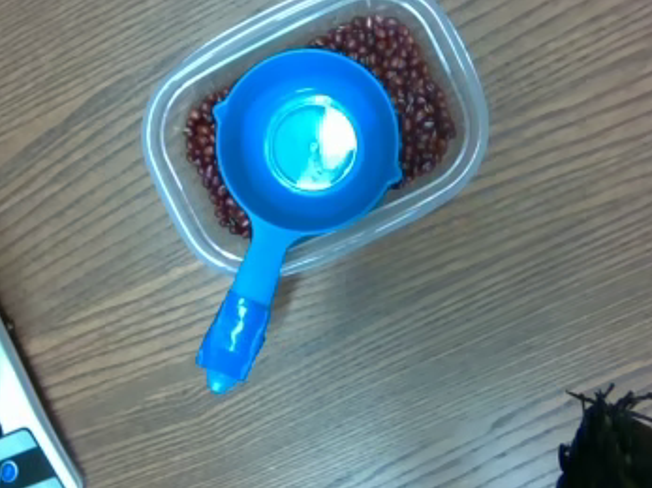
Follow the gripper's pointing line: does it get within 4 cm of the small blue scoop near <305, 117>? yes
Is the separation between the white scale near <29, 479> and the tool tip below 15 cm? no
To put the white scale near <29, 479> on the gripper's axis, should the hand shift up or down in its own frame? down
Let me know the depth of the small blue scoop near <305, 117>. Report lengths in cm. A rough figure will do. 31 cm
